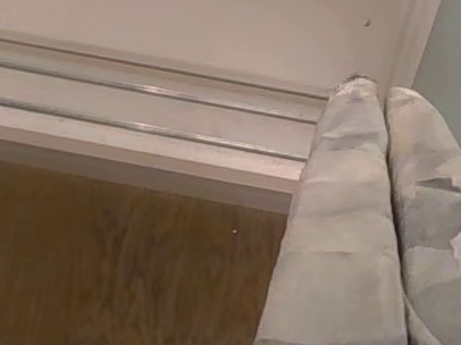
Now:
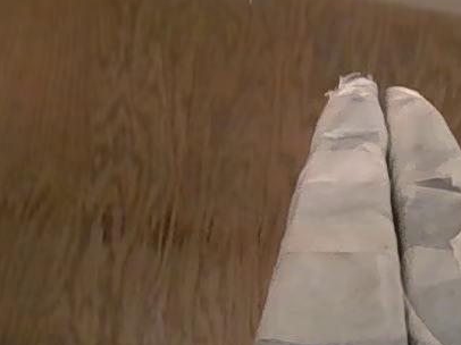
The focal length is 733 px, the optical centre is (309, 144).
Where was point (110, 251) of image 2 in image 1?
out of view
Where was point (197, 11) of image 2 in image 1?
[180, 243]
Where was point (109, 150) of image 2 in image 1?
out of view
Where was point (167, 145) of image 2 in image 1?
out of view
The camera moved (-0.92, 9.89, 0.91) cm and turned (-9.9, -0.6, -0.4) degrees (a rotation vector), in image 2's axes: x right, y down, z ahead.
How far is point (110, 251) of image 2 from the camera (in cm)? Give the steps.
Same point in image 1: out of view, so can't triangulate
Depth ~ 64.0 cm
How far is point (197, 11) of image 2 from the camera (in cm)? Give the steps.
Same point in image 1: (180, 243)
Lens distortion: small
With the camera's turn undone = (180, 243) rotated by (9.9, 0.6, 0.4) degrees = (189, 115)
Parallax in y = 115 - 11 = 104 px
Pixels from centre = 115 - 144 = -29 px
Depth = (focal length * move down - pixels from centre * move ahead) / parallax = (733 * 9.89 - (-29) * 0.91) / 104 = (7249.37 - (-26.39)) / 104 = 7275.76 / 104 = 70.0 cm
